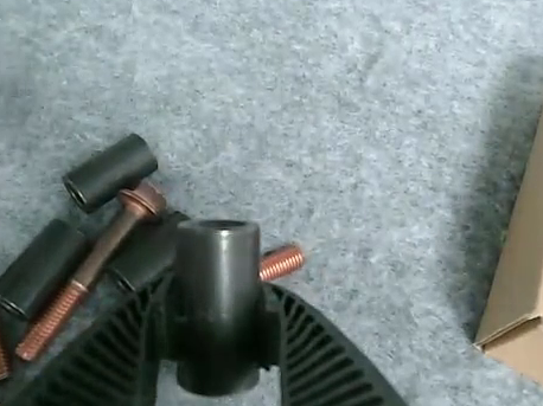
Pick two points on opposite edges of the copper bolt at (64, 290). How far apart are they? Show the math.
Real size ≈ 7.1 cm
Endpoints: (15, 349), (153, 186)
Apparent size = sqrt((153 - 15)^2 + (349 - 186)^2) = 214 px
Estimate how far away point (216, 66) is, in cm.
25.3
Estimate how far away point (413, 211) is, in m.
0.227
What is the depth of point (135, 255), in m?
0.186
